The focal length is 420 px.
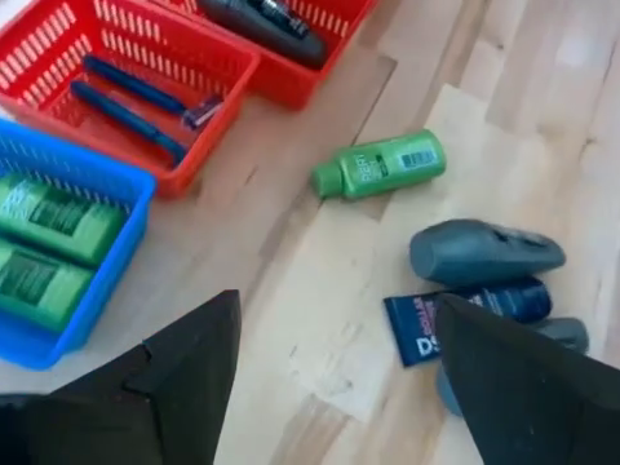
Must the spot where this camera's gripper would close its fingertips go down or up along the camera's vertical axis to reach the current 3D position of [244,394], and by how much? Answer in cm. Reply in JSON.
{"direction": "down", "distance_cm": 7.6}

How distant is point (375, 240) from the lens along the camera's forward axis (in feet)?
0.980

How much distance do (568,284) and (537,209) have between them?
0.061 metres

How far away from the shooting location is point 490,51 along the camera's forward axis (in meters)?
0.396

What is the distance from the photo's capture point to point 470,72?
1.248 feet

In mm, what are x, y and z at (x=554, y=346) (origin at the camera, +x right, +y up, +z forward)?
(44, -21, 76)

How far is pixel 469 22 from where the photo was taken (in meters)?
0.407

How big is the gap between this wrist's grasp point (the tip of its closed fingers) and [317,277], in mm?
172

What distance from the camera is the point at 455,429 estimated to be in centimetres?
25.7

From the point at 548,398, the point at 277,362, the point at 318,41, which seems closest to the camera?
the point at 548,398

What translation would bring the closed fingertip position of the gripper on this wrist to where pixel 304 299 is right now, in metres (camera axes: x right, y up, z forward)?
(-0.012, -0.024, 0.165)

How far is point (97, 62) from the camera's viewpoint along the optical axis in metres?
0.309

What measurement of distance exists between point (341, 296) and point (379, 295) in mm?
26

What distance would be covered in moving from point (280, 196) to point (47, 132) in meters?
0.157

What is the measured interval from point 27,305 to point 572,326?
0.329 meters

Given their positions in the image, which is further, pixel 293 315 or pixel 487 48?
pixel 487 48

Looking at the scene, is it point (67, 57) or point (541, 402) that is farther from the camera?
point (67, 57)

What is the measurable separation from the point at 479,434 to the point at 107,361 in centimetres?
22.2

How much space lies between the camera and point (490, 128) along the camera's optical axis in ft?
1.171

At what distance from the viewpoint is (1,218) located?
0.791ft

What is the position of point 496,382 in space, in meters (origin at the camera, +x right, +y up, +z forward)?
(0.035, -0.029, 0.080)

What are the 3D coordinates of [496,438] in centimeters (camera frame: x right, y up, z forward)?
(3.6, -4.0, 8.0)

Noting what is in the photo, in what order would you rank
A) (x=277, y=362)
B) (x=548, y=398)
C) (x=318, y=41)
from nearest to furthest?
(x=548, y=398) < (x=277, y=362) < (x=318, y=41)

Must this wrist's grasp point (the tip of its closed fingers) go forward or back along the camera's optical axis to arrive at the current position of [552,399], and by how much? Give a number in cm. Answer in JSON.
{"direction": "back", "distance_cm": 4.4}

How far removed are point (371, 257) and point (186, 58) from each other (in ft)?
0.637

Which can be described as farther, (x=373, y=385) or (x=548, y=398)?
(x=373, y=385)

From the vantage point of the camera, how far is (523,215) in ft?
1.072
